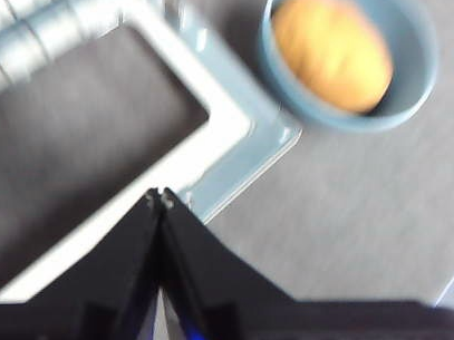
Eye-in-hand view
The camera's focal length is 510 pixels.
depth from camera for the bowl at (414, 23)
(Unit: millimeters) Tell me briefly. Looks like 353 millimeters.
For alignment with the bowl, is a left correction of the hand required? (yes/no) no
